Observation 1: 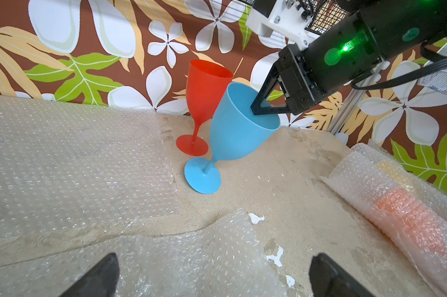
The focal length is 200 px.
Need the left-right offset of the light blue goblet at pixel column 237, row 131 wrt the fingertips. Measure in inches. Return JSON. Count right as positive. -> {"right_in": 1.1}
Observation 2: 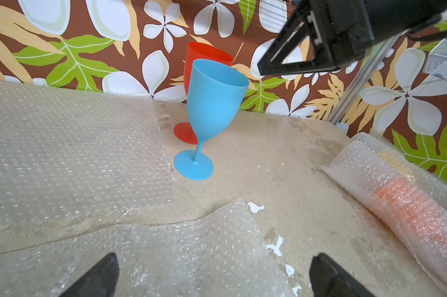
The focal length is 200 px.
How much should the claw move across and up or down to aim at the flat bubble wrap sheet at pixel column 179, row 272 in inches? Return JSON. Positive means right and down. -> {"right_in": -1.7, "down_in": 5.2}
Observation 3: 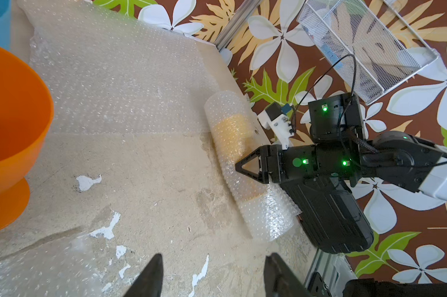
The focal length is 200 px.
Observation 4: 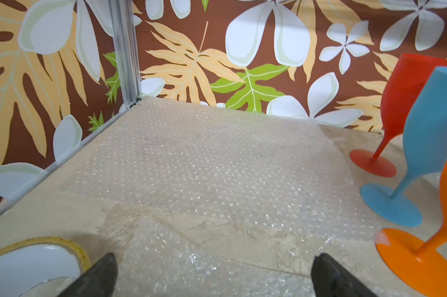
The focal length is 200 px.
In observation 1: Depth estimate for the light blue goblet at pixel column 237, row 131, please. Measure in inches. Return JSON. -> {"result_in": 9.9}
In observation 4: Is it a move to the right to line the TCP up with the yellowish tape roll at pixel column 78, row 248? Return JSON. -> {"result": false}
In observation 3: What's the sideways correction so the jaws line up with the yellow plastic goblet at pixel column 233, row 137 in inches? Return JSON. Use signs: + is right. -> {"right_in": 1.5}
